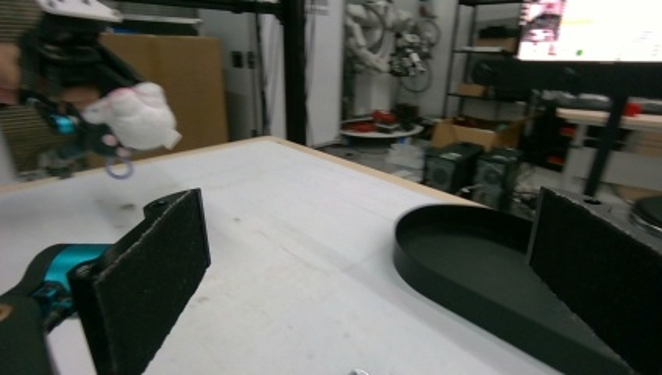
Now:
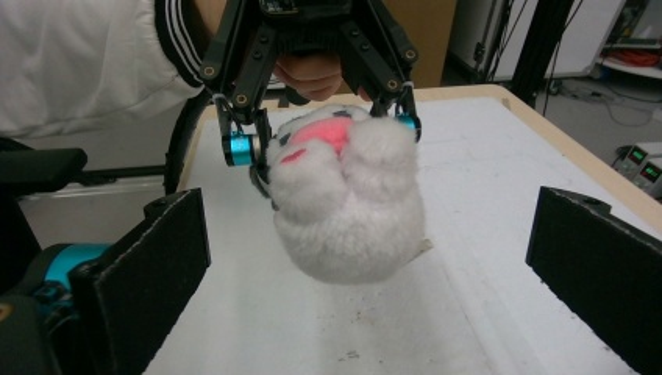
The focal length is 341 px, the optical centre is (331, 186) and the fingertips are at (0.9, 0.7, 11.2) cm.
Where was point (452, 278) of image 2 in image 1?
[267, 234]
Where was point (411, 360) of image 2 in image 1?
[252, 283]
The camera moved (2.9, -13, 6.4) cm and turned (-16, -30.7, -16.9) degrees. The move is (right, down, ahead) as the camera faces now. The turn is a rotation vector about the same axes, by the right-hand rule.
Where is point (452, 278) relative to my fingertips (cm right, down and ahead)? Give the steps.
Same point in image 1: (267, 234)
Lens distortion: small
Without the rotation = (267, 234) rotated by (16, 30.7, 16.9) degrees = (457, 144)
Disparity in y = 144 - 278 = -134 px
Pixels from centre = 144 - 186 = -42 px
Depth = (focal length * move down - pixels from centre * move ahead) / disparity = (341 * (-13) - (-42) * 6.4) / (-134) = (-4433 - (-268.8)) / (-134) = -4164.2 / (-134) = 31.1 cm
Right of the camera = (x - centre x) * depth / focal length = (452 - 331) * 31.1 / 341 = 11.0 cm
Down from the camera = (y - centre y) * depth / focal length = (278 - 186) * 31.1 / 341 = 8.4 cm
Offset = (right, down, depth) - fingertips = (11.0, 8.4, 31.1) - (0.9, 0.7, 11.2) = (10.1, 7.7, 19.9) cm
Between the fingers? no
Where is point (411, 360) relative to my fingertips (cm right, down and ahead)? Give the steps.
Same point in image 1: (252, 283)
Lens distortion: small
Without the rotation = (252, 283) rotated by (16, 30.7, 16.9) degrees = (427, 186)
Disparity in y = 186 - 360 = -174 px
Pixels from centre = 186 - 186 = 0 px
Depth = (focal length * move down - pixels from centre * move ahead) / disparity = (341 * (-13) - 0 * 6.4) / (-174) = (-4433 - 0) / (-174) = -4433 / (-174) = 25.5 cm
Right of the camera = (x - centre x) * depth / focal length = (411 - 331) * 25.5 / 341 = 6.0 cm
Down from the camera = (y - centre y) * depth / focal length = (360 - 186) * 25.5 / 341 = 13.0 cm
Offset = (right, down, depth) - fingertips = (6.0, 13.0, 25.5) - (0.9, 0.7, 11.2) = (5.1, 12.3, 14.3) cm
Between the fingers? no
